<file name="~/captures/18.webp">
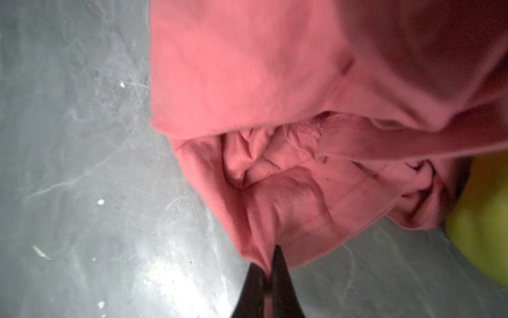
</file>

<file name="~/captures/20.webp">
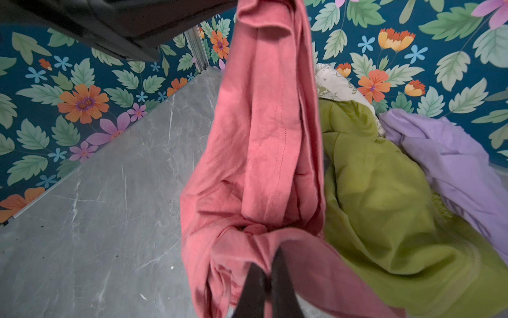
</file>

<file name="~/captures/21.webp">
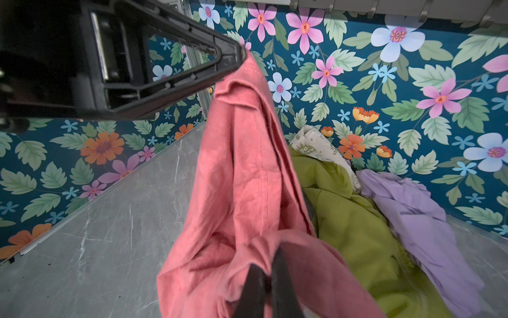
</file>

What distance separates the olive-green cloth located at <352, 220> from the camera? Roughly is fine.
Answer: ~33 centimetres.
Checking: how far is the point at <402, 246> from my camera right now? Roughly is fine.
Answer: ~34 centimetres.
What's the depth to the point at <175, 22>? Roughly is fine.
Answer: ~11 centimetres.
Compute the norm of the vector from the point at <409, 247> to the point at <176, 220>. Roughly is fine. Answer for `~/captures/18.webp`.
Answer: ~19 centimetres.
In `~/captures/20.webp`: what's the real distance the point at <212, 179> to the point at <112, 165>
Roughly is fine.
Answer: ~46 centimetres.
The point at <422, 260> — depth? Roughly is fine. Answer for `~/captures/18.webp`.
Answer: ~14 centimetres.
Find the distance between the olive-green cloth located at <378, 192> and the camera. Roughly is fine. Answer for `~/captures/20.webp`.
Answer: ~24 centimetres.
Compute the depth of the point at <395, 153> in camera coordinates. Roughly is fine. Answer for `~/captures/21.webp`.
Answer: ~47 centimetres.
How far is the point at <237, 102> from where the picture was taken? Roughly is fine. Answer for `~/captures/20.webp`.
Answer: ~11 centimetres.
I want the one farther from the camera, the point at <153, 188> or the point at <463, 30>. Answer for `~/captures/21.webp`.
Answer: The point at <153, 188>.
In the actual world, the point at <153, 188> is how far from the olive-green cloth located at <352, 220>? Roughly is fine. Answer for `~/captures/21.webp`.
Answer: ~53 centimetres.
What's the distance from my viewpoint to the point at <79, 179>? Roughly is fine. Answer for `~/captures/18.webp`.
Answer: ~15 centimetres.
